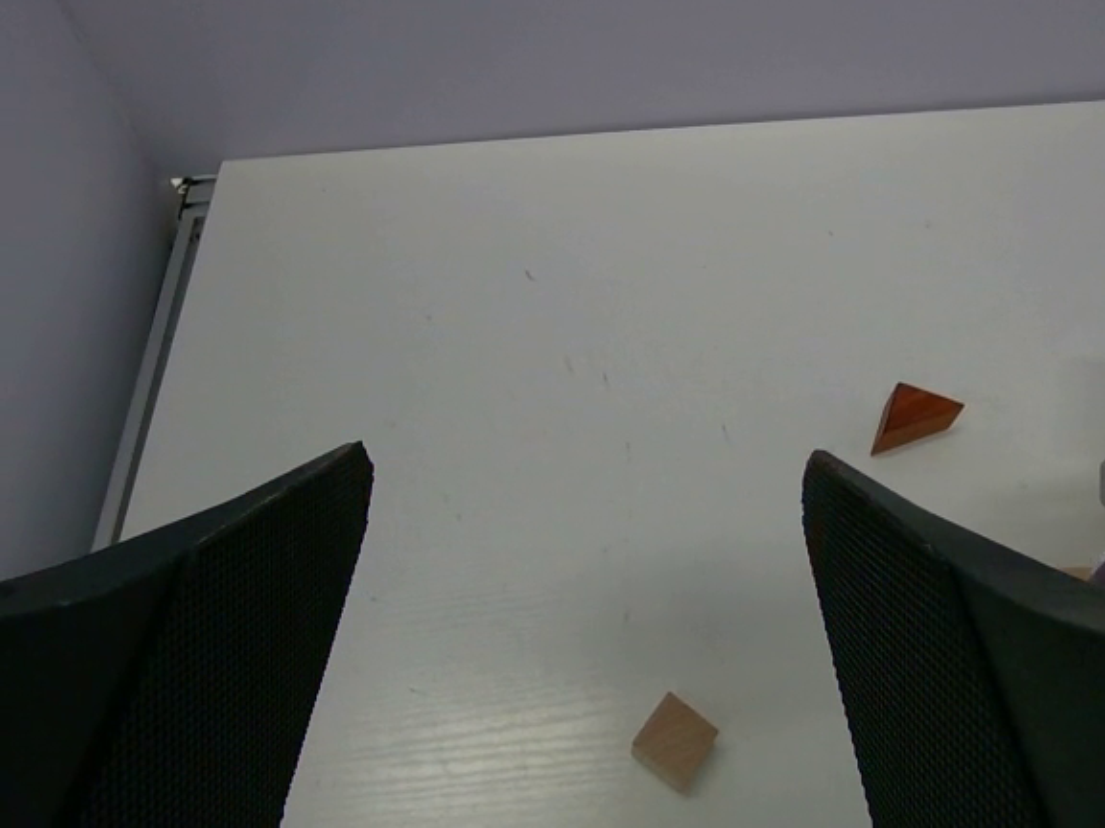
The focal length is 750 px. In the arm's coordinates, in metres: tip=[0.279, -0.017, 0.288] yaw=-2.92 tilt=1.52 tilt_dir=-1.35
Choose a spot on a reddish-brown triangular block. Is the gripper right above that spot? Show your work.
Reddish-brown triangular block: pixel (917, 414)
Where the gripper would land: (598, 743)
Error right in the image: about 0.192 m
Error up in the image: about 0.182 m
Image right, in the arm's axes = (cos(yaw), sin(yaw)) = (cos(-2.92), sin(-2.92)) = (-0.976, -0.220)
Image up, in the arm's axes = (-sin(yaw), cos(yaw)) = (0.220, -0.976)
Move = error right * image right + error up * image up = 0.192 * (-0.976, -0.220) + 0.182 * (0.220, -0.976) = (-0.147, -0.220) m
Goal = tip + move = (0.279, -0.017) + (-0.147, -0.220) = (0.132, -0.237) m
Distance to move = sqrt((-0.147)^2 + (-0.220)^2) = 0.265 m
Lined up (within 0.02 m)? 0.265 >= 0.02, so no
